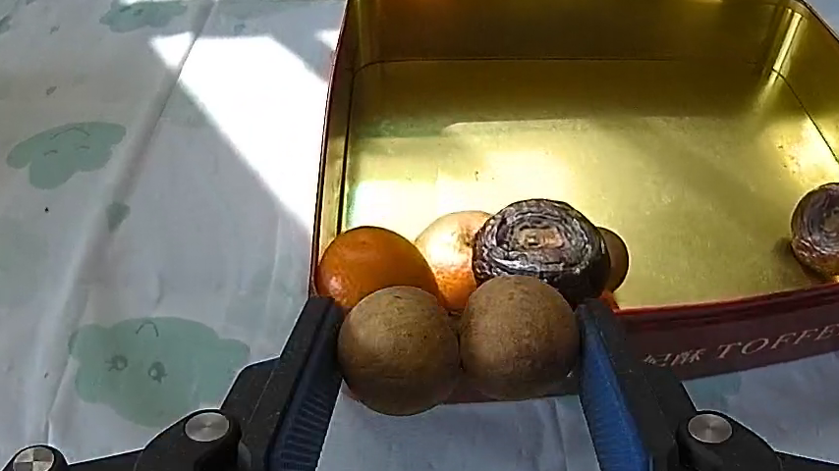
Input: What's the distance between the tan fruit near 395,338 and the dark wrinkled fruit near 832,223, in centimeters? Roughly is fine. Return JSON.
Output: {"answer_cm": 19}
Input: With the gripper opened to 1 cm, will the tan fruit near 395,338 fit between the fingers? Return JSON.
Output: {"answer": false}
Input: Estimate the distance from the camera to the dark wrinkled fruit near 832,223. (in centimeters) Roughly is fine. Return JSON.
Output: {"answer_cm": 20}
